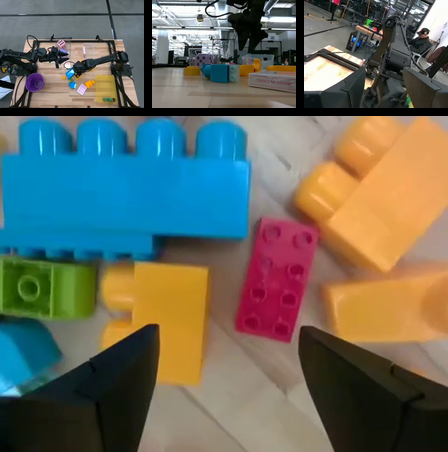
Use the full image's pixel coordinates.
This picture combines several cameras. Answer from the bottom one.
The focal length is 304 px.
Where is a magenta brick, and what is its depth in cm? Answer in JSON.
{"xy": [276, 280], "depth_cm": 16.0}
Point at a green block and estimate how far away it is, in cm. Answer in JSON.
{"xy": [33, 289], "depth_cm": 17.7}
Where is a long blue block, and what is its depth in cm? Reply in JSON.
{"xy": [127, 185], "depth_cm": 15.1}
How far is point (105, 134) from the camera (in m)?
0.150
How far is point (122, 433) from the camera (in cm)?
7.3
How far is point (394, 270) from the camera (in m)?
0.153
